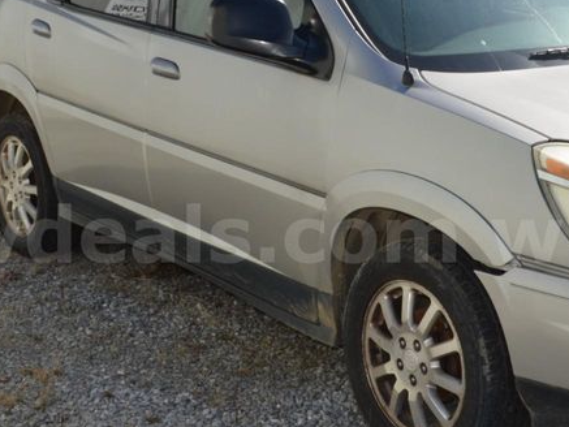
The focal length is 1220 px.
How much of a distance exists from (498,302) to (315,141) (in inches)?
37.5

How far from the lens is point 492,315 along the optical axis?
11.9 ft

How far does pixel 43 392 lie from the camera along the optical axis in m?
4.77

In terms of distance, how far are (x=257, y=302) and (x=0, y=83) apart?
2.17 metres

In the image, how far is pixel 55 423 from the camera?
14.8 ft

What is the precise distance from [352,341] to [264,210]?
2.08 ft

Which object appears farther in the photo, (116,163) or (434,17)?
(116,163)

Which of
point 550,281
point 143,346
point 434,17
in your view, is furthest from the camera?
point 143,346

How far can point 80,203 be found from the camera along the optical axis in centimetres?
567

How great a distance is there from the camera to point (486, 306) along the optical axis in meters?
3.65

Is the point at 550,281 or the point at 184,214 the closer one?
the point at 550,281

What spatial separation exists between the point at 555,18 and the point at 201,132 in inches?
55.9

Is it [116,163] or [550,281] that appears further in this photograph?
[116,163]

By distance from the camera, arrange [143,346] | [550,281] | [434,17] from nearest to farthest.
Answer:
[550,281]
[434,17]
[143,346]

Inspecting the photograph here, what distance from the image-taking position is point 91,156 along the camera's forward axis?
548cm

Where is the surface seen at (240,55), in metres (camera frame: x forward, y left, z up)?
(4.54, 0.16, 0.59)

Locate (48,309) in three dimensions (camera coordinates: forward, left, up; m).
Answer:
(5.65, 1.06, -0.43)

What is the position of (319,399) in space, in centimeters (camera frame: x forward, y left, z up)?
(462, -14, -70)

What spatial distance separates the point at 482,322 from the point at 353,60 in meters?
1.02

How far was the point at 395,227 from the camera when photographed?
3.91 m

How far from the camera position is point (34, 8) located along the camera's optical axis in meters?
5.84

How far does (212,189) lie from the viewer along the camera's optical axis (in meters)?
4.71

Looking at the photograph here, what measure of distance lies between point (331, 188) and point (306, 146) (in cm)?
20
